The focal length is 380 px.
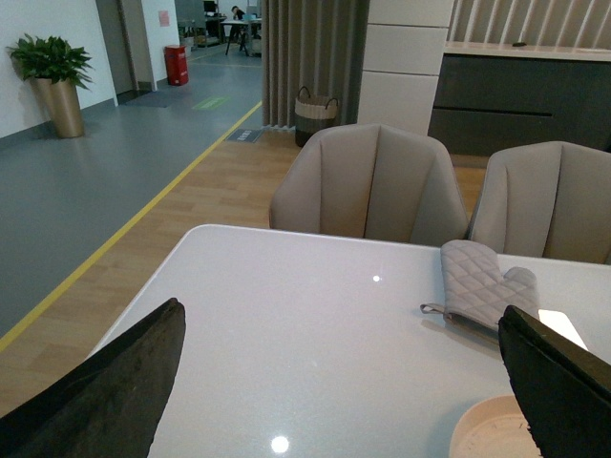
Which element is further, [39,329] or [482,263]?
[39,329]

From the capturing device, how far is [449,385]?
1.610ft

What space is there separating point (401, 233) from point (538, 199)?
0.304 metres

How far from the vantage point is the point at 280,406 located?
1.506ft

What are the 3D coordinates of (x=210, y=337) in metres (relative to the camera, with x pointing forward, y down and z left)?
(0.560, 0.152, 0.139)

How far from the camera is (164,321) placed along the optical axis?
88 mm

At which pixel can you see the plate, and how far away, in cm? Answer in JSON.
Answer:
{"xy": [481, 434], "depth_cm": 41.8}

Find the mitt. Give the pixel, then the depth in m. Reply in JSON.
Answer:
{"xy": [477, 286], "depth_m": 0.632}

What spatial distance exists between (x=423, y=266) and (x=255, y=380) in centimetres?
39.4

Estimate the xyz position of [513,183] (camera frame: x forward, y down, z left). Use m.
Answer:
(0.825, -0.110, -0.454)

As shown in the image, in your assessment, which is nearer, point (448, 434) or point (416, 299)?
point (448, 434)

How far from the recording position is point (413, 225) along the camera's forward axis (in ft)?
2.851

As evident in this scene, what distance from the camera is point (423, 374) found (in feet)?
1.658

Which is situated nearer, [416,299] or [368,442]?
[368,442]

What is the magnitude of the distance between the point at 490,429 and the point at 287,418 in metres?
0.229

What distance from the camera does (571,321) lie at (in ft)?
1.957

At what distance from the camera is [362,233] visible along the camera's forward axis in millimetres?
924

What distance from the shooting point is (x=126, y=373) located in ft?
0.238

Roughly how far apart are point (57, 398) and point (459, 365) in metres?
0.540
